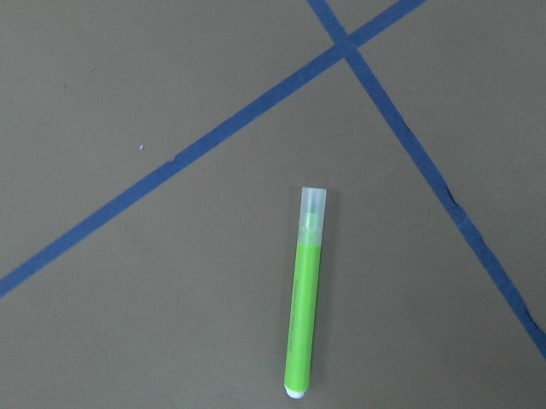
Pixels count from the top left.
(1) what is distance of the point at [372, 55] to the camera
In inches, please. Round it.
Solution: 10 inches
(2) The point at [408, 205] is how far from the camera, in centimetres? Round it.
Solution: 26 centimetres
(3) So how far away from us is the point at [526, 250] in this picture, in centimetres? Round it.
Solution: 26 centimetres
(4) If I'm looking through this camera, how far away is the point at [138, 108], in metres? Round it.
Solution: 0.26 metres
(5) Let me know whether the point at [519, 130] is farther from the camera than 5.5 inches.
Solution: yes
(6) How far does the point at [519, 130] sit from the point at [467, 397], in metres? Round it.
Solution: 0.18 metres
